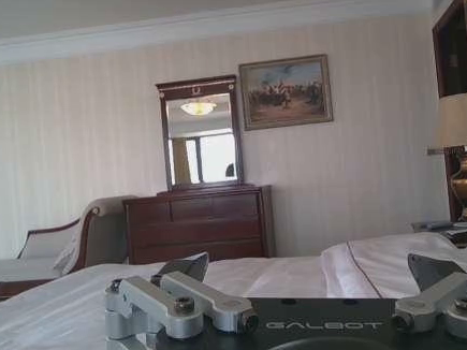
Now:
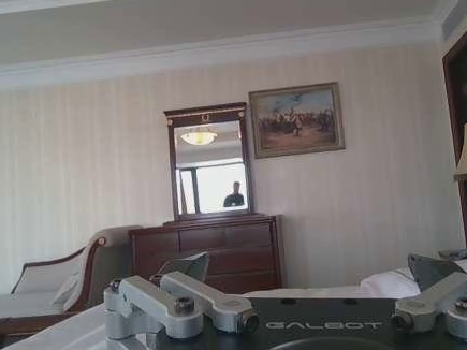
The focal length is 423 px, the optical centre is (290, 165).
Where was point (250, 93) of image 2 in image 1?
[240, 66]
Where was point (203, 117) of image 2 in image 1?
[194, 90]
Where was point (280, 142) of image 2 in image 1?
[269, 114]
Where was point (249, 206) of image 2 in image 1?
[239, 177]
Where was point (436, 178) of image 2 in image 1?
[423, 150]
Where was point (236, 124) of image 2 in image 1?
[227, 96]
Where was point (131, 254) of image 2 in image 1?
[125, 223]
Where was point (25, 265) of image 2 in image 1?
[29, 232]
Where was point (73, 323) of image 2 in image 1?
[48, 288]
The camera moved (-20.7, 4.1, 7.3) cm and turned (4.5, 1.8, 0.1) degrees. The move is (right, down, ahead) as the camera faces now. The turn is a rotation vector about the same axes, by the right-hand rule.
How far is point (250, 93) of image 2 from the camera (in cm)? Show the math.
In image 1: (240, 66)
Lens distortion: small
With the camera's turn undone = (240, 66) rotated by (-4.5, -1.8, -0.1) degrees = (227, 100)
Disparity in x = 227 - 250 = -23 px
Pixels from centre = 227 - 290 = -63 px
Depth = (focal length × move right - pixels from centre × move ahead) / disparity = (423 × (-20.7) - (-63) × 7.3) / (-23) = (-8756.1 - (-459.9)) / (-23) = -8296.2 / (-23) = 360.7 cm
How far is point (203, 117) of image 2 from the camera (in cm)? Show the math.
In image 1: (194, 90)
Lens distortion: small
With the camera's turn undone = (194, 90) rotated by (-4.5, -1.8, -0.1) degrees = (181, 124)
Disparity in x = 181 - 203 = -22 px
Pixels from centre = 181 - 290 = -109 px
Depth = (focal length × move right - pixels from centre × move ahead) / disparity = (423 × (-20.7) - (-109) × 7.3) / (-22) = (-8756.1 - (-795.7)) / (-22) = -7960.4 / (-22) = 361.8 cm
